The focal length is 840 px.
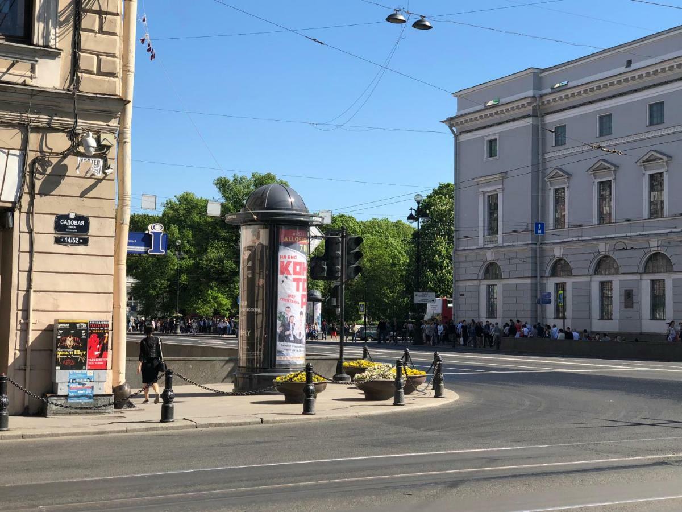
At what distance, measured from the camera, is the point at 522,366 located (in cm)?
3097

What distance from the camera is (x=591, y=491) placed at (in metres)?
8.50

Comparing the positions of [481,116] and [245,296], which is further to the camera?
[481,116]

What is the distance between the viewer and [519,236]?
177ft

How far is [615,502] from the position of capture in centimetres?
801

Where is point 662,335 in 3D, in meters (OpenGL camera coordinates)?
(17.14, -4.22, -44.62)

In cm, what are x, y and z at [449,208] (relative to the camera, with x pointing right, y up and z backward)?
(1023, 448, -7919)

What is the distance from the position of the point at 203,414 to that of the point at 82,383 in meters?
2.23

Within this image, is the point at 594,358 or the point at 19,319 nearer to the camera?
the point at 19,319

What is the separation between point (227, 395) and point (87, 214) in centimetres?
585

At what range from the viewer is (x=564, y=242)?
50.9 metres

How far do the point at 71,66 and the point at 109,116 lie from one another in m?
1.12

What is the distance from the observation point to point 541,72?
174ft

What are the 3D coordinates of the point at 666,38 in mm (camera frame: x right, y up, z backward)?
(17350, 11592, -44688)

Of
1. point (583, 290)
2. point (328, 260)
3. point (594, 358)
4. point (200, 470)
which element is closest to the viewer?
point (200, 470)

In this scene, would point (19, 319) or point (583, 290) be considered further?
point (583, 290)

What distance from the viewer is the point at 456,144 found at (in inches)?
2330

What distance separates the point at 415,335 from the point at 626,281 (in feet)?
49.4

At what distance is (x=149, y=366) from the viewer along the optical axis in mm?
17562

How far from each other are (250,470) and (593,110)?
43791mm

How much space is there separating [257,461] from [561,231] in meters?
43.8

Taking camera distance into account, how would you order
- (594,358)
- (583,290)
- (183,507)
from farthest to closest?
(583,290) → (594,358) → (183,507)

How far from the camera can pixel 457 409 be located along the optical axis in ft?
55.2
